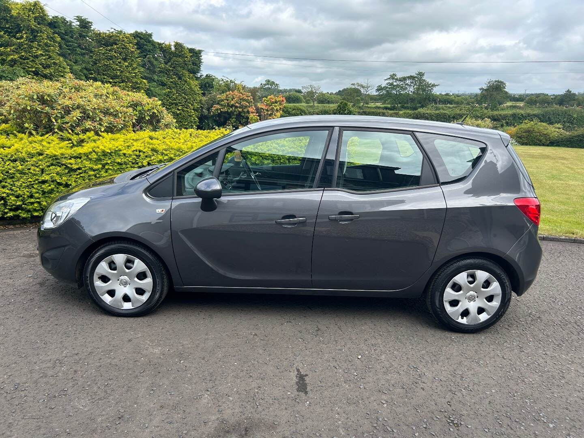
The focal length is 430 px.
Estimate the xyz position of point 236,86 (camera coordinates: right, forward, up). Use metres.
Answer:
(-4.26, 33.19, 10.22)

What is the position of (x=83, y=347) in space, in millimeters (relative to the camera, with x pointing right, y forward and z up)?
(-1606, 3326, -993)

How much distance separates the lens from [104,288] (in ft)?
12.3

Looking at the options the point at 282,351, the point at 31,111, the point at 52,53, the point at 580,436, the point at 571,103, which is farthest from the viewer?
the point at 571,103

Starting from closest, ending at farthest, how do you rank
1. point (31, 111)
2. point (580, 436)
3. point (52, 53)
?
point (580, 436) < point (31, 111) < point (52, 53)

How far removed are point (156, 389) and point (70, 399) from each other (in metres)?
0.52

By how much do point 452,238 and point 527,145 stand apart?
3742 cm

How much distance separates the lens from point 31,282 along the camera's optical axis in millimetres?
4531

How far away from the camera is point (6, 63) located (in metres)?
30.4

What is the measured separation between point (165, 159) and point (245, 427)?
5624 millimetres

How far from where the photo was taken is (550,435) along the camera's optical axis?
2574mm

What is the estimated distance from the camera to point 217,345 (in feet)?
11.2

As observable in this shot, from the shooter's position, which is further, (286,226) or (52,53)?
(52,53)

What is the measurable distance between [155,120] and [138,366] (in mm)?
8894

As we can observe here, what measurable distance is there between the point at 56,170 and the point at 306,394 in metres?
5.53

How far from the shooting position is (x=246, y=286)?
3.79 metres

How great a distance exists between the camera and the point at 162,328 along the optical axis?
3662mm

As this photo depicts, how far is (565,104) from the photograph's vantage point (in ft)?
162

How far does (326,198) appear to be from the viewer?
357 centimetres

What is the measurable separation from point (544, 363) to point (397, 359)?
1.16 meters

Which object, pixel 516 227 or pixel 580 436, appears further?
pixel 516 227

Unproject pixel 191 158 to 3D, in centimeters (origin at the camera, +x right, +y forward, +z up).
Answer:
(-87, 373, 52)

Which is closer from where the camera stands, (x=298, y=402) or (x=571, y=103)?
(x=298, y=402)
